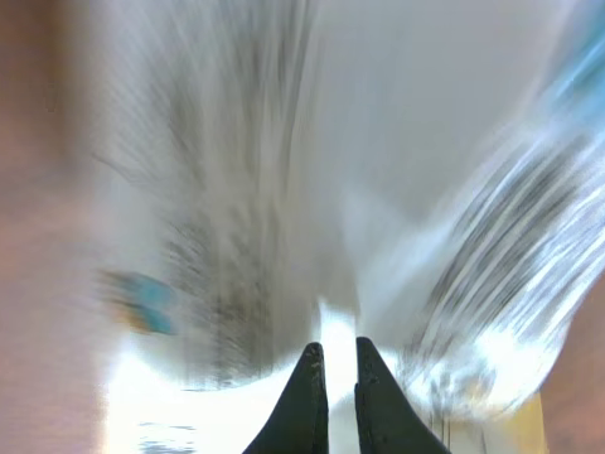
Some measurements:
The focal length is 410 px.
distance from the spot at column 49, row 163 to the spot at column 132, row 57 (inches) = 1.3
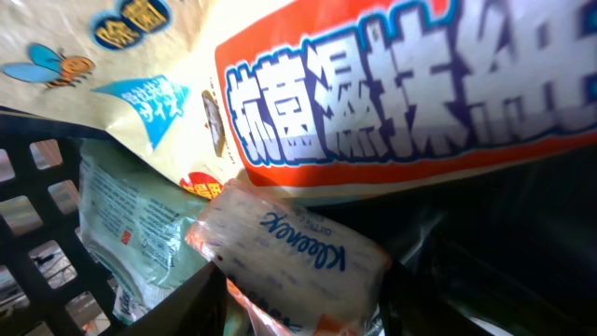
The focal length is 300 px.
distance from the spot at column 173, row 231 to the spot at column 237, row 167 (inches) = 1.7
